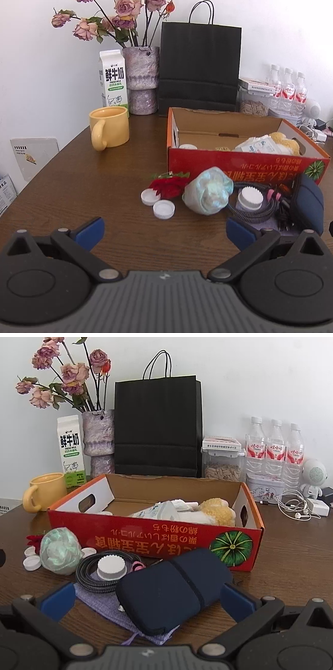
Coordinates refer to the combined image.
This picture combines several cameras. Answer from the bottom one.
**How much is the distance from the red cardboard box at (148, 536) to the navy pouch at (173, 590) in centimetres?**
10.6 cm

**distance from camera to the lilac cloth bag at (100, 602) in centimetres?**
23.5 cm

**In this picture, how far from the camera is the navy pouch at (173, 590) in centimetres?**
21.3 cm

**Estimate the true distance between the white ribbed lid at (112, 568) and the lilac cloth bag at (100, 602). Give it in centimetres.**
5.3 cm

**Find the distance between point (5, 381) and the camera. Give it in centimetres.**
81.4 cm

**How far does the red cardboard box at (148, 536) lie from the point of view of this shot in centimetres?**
30.5 cm

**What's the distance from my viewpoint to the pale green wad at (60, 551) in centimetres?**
26.3 cm

